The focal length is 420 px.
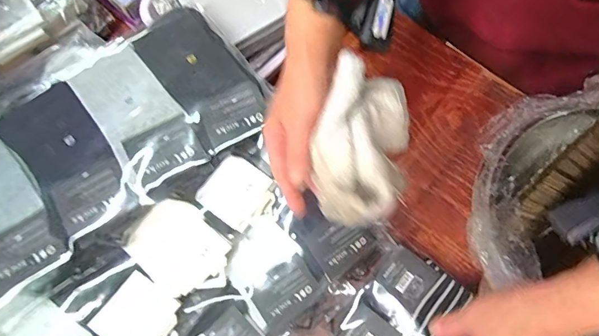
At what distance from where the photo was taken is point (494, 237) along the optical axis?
0.429 metres

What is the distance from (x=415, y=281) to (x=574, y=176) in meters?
0.225

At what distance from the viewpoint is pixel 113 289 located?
46.4 cm

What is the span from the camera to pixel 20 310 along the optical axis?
45.1 centimetres

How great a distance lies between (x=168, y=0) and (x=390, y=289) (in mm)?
501

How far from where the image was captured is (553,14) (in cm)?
47.0

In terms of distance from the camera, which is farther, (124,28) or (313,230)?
(124,28)

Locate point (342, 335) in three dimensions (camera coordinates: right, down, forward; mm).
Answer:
(55, 201, 513)

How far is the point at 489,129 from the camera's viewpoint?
1.646 ft

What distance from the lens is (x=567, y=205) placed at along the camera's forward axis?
1.019ft

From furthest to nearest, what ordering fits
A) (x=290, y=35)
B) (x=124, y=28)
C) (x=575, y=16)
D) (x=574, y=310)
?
(x=124, y=28), (x=575, y=16), (x=290, y=35), (x=574, y=310)

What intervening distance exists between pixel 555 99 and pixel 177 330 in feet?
1.663

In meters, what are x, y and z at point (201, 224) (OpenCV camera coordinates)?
(-0.105, 0.061, 0.481)

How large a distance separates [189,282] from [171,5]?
15.31 inches

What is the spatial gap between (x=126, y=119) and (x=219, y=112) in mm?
98

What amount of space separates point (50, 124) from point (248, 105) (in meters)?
0.215

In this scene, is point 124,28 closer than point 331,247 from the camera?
No

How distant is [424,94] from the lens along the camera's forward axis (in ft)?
1.986

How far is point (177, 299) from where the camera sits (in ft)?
1.533

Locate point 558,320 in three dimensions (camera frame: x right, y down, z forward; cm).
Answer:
(18.7, 11.0, 28.7)

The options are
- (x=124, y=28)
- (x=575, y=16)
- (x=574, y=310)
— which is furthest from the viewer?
(x=124, y=28)

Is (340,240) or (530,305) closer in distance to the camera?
(530,305)

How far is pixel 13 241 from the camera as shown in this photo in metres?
0.458
